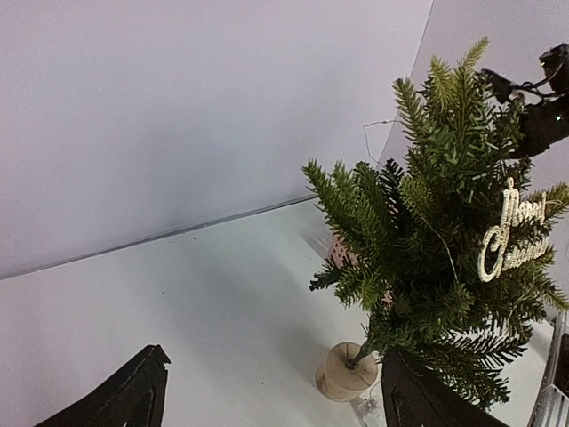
### How far does the camera sit from pixel (94,302)?
A: 22.3 inches
B: 47.3 inches
C: 15.3 inches
D: 32.5 inches
C: 15.3 inches

### How far does the camera sit from pixel (126,132)?
A: 7.9 inches
B: 16.1 inches
B: 16.1 inches

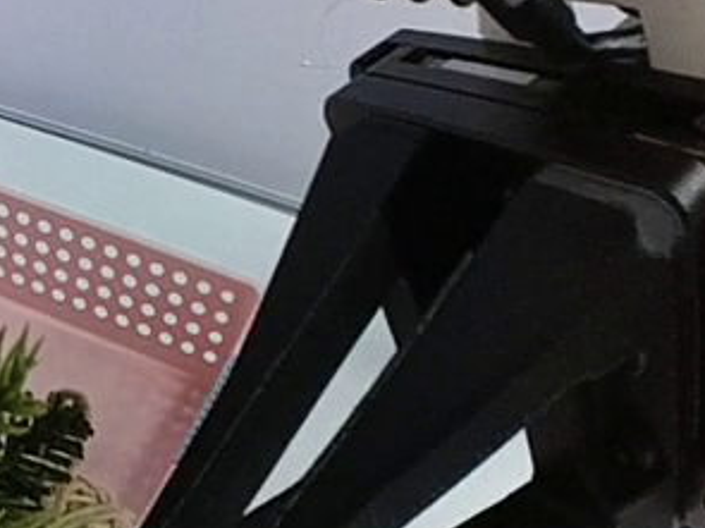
### How far does the camera sit from pixel (639,459)?
A: 6.5 inches
B: 4.5 inches
B: 4.5 inches

### How far does the camera sit from pixel (543,381)?
A: 32.9 inches
B: 3.6 inches
C: 15.7 inches
D: 7.5 inches
B: 3.6 inches

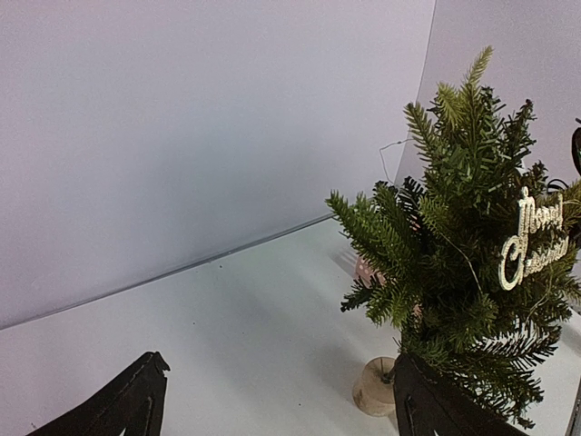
### How far does the camera sit from pixel (93,375)?
A: 20.9 inches
B: 13.4 inches
C: 8.6 inches
D: 32.6 inches
B: 13.4 inches

### How far does the camera sit from pixel (387,236)?
A: 13.4 inches
B: 7.0 inches
B: 7.0 inches

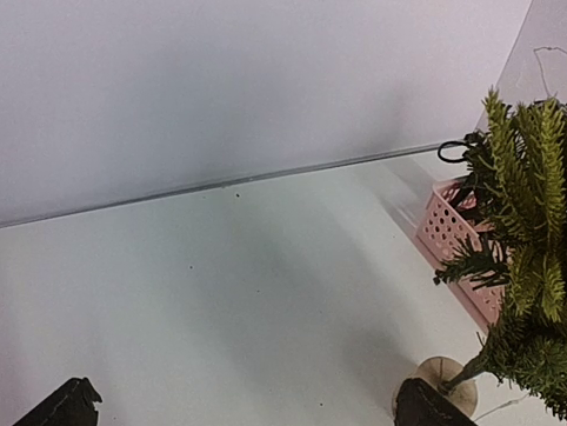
### How far does the camera sit from pixel (79,24)?
A: 12.9 inches
B: 4.1 inches
C: 7.3 inches
A: 12.9 inches

### How far does the camera sit from pixel (164,150)?
A: 19.3 inches
B: 12.2 inches
A: 19.3 inches

